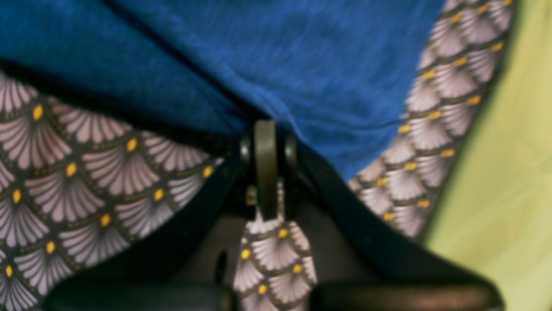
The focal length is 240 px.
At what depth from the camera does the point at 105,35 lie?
9.6 cm

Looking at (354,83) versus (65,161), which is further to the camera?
(354,83)

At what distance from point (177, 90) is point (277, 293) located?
0.457 feet

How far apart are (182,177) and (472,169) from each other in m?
0.21

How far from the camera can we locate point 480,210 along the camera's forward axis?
0.660ft

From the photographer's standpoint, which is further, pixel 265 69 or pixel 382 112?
pixel 382 112

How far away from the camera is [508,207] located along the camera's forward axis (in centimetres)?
21.7

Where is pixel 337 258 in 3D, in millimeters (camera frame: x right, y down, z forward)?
(17, 28, 66)

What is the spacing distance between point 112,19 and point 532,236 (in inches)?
15.46

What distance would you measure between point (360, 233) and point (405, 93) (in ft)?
0.42

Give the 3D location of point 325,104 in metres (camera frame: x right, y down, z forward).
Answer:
(0.027, -0.029, 0.133)

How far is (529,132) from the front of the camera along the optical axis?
0.20 meters

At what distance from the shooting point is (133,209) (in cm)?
12.2

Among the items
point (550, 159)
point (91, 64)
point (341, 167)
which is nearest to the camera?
point (91, 64)

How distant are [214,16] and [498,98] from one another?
209mm

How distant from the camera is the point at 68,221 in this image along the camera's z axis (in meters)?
0.11

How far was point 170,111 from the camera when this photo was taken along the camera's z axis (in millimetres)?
111

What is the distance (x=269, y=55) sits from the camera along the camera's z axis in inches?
4.81

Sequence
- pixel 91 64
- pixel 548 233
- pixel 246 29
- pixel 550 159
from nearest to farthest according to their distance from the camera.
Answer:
pixel 91 64
pixel 246 29
pixel 550 159
pixel 548 233

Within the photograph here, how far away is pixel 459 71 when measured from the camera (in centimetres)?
16.7

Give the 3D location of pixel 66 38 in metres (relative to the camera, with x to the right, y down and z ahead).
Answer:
(-0.084, -0.047, 0.093)

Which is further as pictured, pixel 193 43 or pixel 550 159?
pixel 550 159
